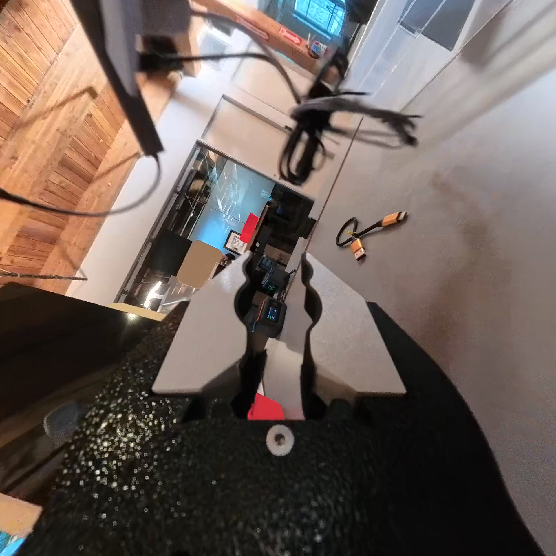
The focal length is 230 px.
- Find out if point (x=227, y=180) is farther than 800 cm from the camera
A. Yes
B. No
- B. No
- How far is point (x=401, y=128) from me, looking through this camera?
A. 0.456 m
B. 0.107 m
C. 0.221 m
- C. 0.221 m
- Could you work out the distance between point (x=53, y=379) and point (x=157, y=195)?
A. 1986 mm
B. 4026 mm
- B. 4026 mm
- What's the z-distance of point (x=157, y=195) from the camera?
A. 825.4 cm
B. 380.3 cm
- B. 380.3 cm
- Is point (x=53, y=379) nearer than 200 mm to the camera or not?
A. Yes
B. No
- B. No
